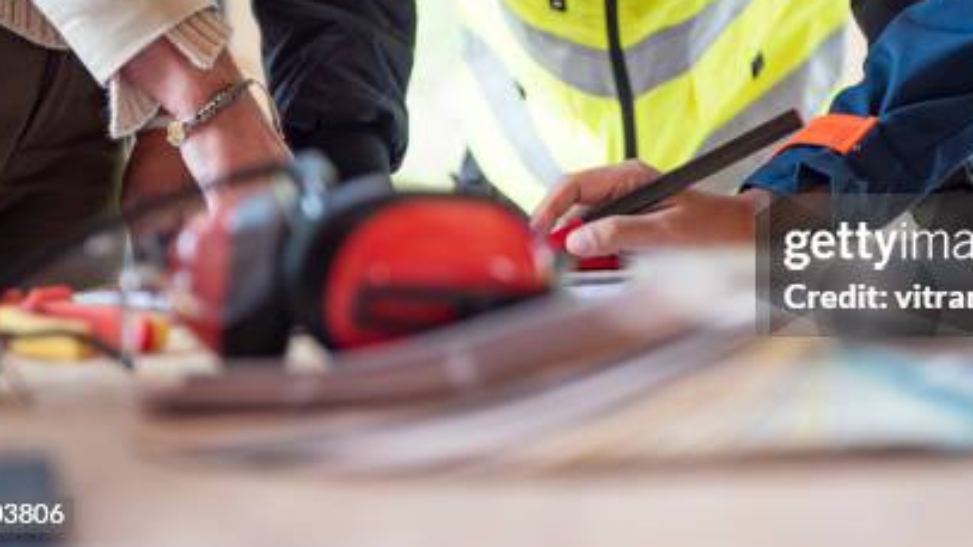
Query: Need depth of the gold bracelet at column 206, row 111 from the camera. I need it in meters.
Result: About 1.29 meters
